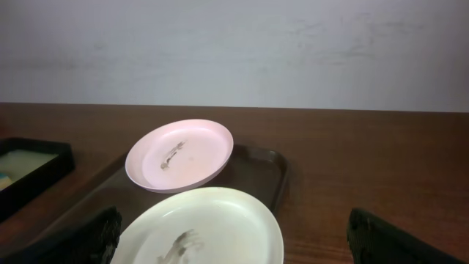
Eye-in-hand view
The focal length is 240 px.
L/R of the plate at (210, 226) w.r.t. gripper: left
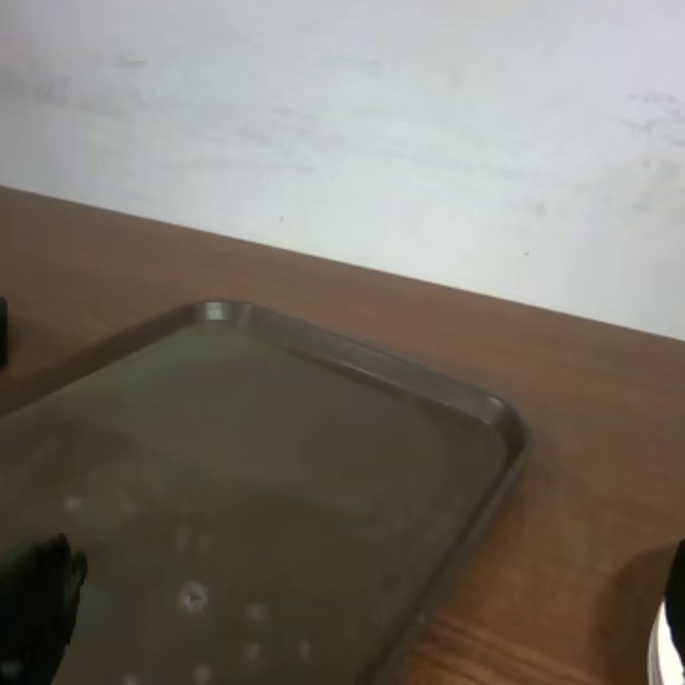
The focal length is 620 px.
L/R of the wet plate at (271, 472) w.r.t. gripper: left
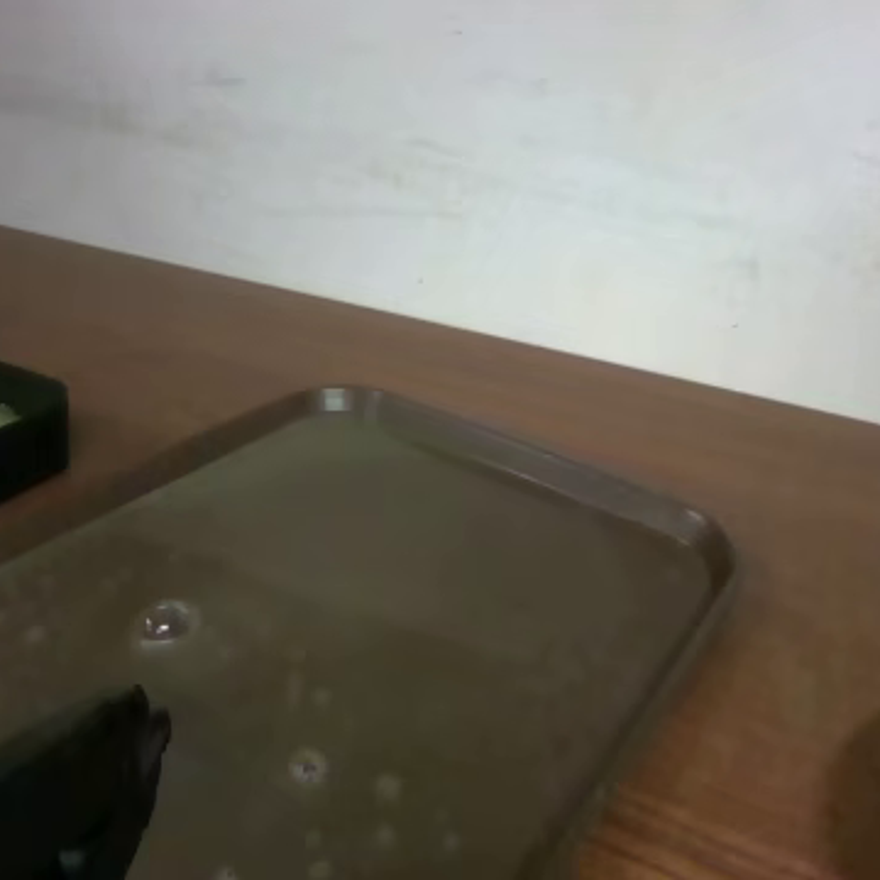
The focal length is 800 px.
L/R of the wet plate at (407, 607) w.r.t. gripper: left
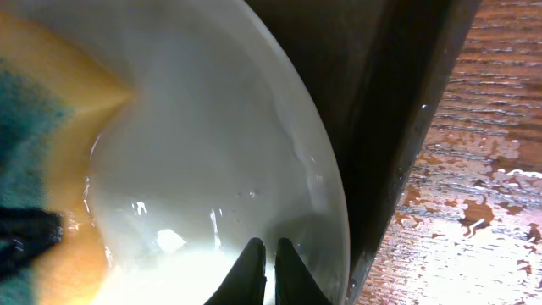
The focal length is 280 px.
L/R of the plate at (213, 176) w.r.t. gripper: left
